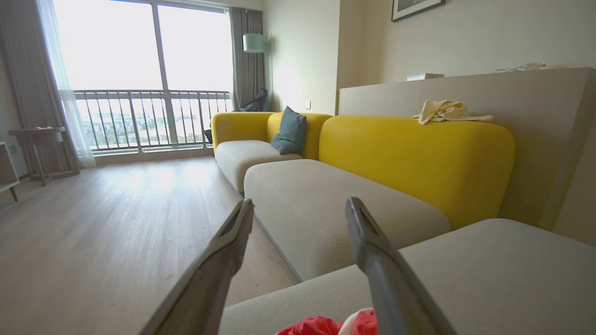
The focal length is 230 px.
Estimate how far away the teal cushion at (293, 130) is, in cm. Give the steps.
Real size ≈ 33.8 cm
Opposite edges: (283, 154), (300, 114)
Size in the image = √((300 − 283)² + (154 − 114)²) = 43 px
Distance = focal length × real size / size in the image = 230 × 33.8 / 43 = 180.8 cm
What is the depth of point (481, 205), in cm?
85.9
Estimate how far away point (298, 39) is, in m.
2.56
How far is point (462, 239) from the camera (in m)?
0.67
